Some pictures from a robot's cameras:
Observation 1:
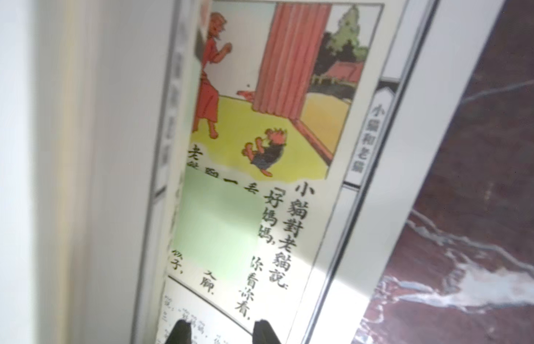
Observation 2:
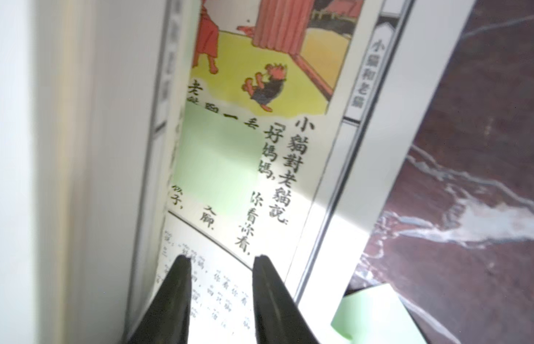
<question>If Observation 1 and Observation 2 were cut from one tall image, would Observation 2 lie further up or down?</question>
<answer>down</answer>
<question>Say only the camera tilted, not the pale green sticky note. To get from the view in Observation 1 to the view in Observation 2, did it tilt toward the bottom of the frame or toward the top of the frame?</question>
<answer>toward the bottom of the frame</answer>
